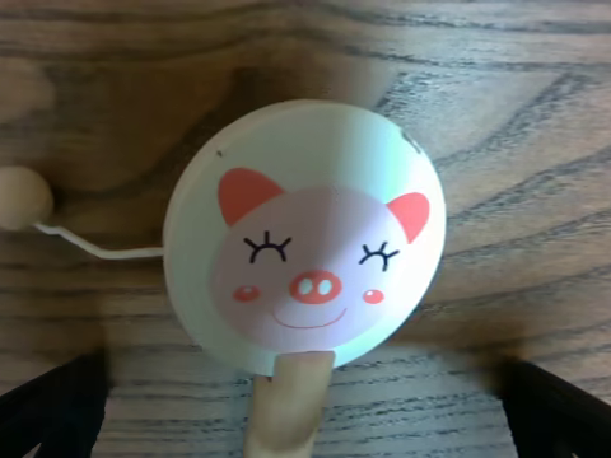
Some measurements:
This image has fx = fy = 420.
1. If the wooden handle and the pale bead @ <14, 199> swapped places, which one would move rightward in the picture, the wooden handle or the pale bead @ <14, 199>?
the pale bead
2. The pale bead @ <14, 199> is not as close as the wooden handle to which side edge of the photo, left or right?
right
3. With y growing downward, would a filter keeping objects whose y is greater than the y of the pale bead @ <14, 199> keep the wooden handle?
yes
